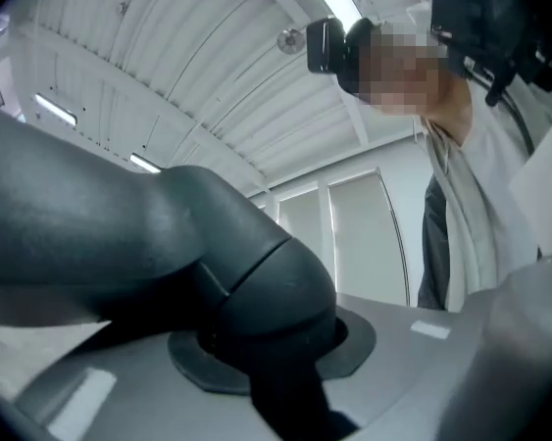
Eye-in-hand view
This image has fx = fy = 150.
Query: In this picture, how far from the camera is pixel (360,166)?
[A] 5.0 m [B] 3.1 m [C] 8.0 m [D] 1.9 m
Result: D
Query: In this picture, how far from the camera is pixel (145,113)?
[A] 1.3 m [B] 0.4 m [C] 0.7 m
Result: A
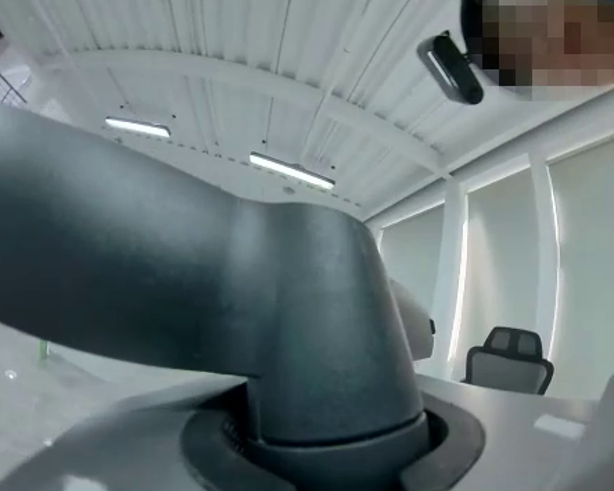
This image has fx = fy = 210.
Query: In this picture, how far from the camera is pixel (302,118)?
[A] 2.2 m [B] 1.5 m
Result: A
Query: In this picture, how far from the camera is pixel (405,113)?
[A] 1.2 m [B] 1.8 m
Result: B
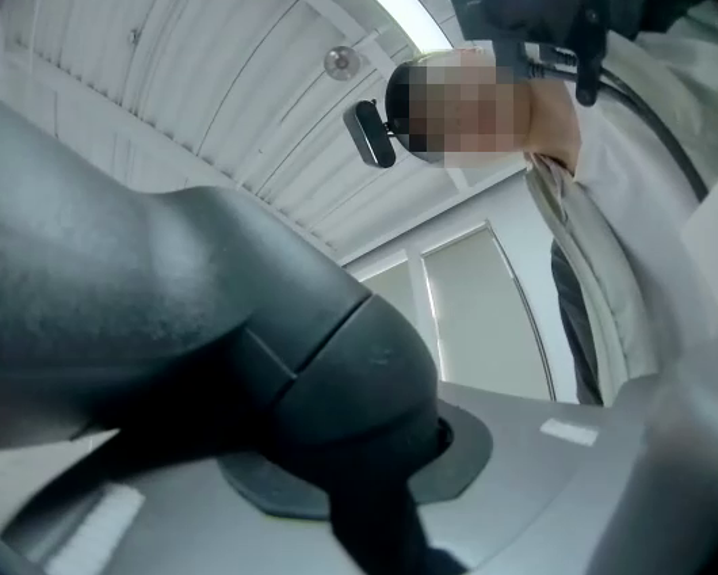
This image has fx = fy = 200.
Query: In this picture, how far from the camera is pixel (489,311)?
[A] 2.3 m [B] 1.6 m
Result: B
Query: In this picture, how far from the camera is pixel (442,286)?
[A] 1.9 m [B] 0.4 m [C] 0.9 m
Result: A
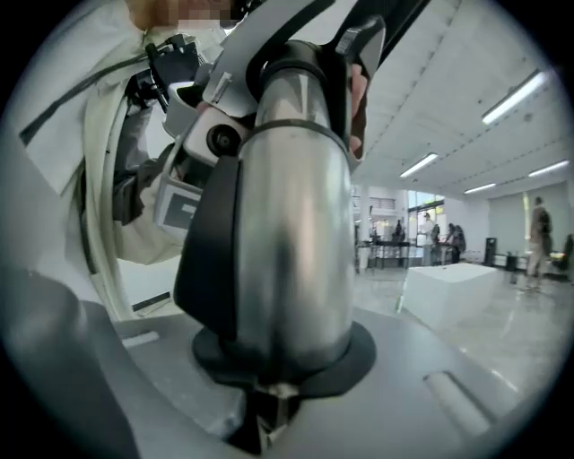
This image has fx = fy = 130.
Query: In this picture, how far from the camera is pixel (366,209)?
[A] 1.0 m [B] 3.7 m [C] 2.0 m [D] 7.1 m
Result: B
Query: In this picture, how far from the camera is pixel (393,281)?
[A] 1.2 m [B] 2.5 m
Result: B
